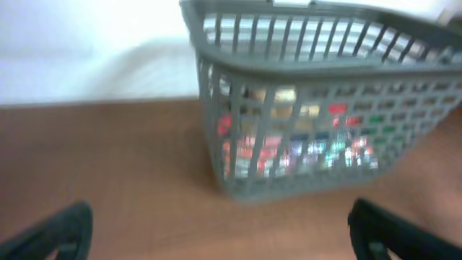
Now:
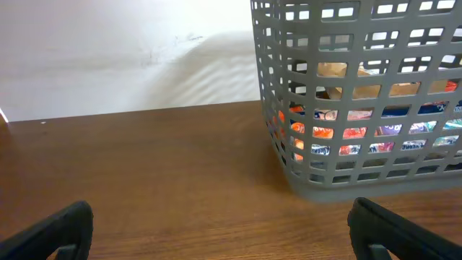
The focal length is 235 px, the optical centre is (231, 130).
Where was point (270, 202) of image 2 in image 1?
[205, 205]
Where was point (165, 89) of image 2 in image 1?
[108, 82]
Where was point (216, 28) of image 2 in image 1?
[162, 28]
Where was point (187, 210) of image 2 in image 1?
[134, 215]
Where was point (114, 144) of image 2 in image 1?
[56, 145]
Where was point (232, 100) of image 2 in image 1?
[177, 95]
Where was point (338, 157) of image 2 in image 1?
[254, 178]
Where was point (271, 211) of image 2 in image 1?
[205, 213]
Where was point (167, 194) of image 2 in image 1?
[115, 200]
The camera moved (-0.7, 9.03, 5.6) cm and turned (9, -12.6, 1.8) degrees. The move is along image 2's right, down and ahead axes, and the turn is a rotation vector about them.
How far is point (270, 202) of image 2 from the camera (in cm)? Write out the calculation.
Match in image 1: (205, 205)
Lens distortion: small
Without the rotation = (205, 205) rotated by (-9, 12.6, -1.8) degrees = (260, 248)
Parallax in y = 248 - 202 = 46 px
Pixels from centre = 248 - 130 = 118 px
Depth = (focal length × move down - pixels from centre × move ahead) / parallax = (235 × 9.03 - 118 × 5.6) / 46 = (2122.05 - 660.8) / 46 = 1461.25 / 46 = 31.8 cm
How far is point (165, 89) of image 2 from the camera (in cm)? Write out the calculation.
Match in image 1: (108, 82)
Lens distortion: small
Without the rotation = (108, 82) rotated by (-9, 12.6, -1.8) degrees = (169, 125)
Parallax in y = 125 - 89 = 36 px
Pixels from centre = 125 - 130 = -5 px
Depth = (focal length × move down - pixels from centre × move ahead) / parallax = (235 × 9.03 - (-5) × 5.6) / 36 = (2122.05 - (-28)) / 36 = 2150.05 / 36 = 59.7 cm
